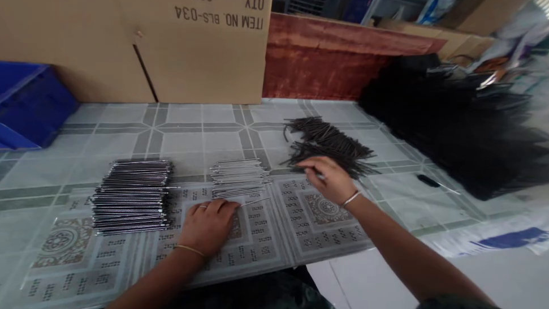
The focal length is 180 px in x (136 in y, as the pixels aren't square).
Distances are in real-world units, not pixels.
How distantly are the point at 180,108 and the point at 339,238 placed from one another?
0.673 m

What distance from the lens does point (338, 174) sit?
0.324 m

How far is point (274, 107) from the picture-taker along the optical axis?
718mm

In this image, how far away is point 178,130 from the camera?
0.523 metres

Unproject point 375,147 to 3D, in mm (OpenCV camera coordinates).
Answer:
(340, -28, 626)

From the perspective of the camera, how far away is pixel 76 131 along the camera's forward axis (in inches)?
17.86

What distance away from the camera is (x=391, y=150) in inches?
24.97

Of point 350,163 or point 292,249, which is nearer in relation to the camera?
point 292,249

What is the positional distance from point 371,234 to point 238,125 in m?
0.515

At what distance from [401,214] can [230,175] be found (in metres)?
0.435

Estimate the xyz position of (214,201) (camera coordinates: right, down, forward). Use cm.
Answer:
(-11.2, 11.7, 31.9)

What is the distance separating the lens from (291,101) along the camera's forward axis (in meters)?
0.773

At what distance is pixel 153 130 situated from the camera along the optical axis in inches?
19.77

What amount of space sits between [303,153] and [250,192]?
8.87 inches

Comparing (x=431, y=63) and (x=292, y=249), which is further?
(x=431, y=63)

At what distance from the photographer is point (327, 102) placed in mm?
810

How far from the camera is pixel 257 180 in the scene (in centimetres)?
42.2

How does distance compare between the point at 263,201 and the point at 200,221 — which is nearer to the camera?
the point at 200,221

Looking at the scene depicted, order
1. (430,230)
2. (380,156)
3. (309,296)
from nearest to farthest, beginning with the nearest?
(309,296)
(430,230)
(380,156)

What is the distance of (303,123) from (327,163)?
12.48 inches

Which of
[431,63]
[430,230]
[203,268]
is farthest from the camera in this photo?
[431,63]

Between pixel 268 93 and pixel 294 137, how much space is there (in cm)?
29.6

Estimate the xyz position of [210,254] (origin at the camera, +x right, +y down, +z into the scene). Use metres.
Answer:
(-0.106, 0.218, 0.266)
